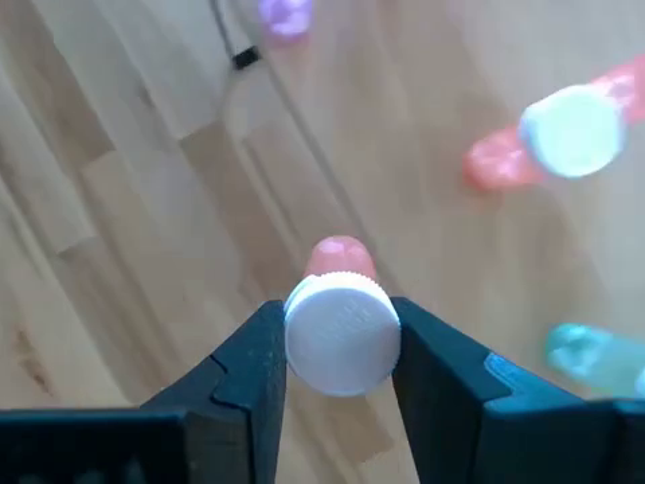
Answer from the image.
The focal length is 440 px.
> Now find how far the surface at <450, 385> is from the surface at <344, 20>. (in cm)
Approximately 16.7 centimeters
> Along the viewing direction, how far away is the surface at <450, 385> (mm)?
Approximately 71 millimeters
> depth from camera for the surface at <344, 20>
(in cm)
Approximately 18.9 centimeters
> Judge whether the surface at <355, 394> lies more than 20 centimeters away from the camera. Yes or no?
No
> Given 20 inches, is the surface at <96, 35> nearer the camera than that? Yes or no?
Yes
